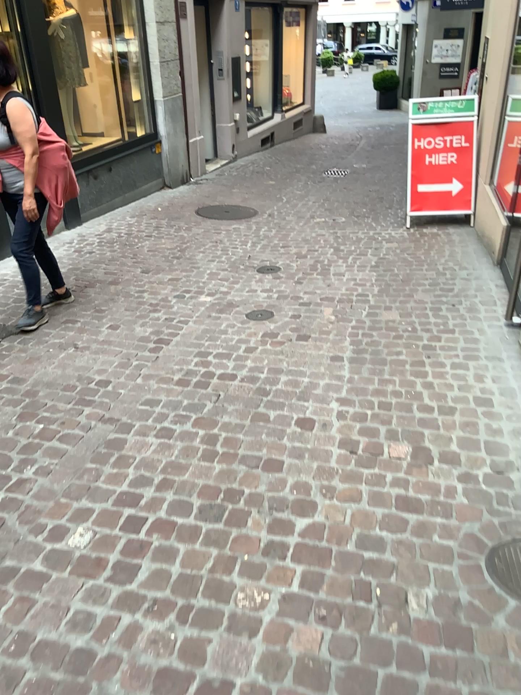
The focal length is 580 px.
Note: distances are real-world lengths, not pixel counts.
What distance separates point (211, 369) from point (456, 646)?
73.3 inches

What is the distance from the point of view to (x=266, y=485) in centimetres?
226

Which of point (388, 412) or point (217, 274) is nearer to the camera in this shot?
point (388, 412)

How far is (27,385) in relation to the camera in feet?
9.85

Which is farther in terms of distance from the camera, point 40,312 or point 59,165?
point 40,312

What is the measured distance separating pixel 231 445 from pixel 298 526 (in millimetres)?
568

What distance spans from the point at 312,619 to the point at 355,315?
2.31 meters

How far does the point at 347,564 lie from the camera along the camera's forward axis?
6.19 ft

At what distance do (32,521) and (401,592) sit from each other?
51.4 inches

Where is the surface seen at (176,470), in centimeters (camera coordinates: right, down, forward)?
(-34, 53, 237)

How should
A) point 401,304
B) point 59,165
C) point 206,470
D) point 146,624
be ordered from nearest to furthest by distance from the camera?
point 146,624
point 206,470
point 59,165
point 401,304

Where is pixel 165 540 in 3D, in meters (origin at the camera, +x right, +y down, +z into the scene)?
(-0.33, 0.69, 2.01)

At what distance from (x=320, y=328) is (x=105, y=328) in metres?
1.35

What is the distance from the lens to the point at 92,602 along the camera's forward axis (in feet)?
5.81

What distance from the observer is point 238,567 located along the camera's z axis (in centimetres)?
189

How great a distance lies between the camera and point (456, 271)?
4.28 meters

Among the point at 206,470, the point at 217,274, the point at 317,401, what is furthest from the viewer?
the point at 217,274

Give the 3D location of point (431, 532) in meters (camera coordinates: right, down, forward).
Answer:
(0.60, 0.67, 2.01)

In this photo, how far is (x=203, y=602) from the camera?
5.77 ft

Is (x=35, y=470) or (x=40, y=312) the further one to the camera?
(x=40, y=312)

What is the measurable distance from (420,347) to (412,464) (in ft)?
3.50

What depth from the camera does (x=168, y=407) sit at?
9.20ft

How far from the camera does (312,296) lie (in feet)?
13.3
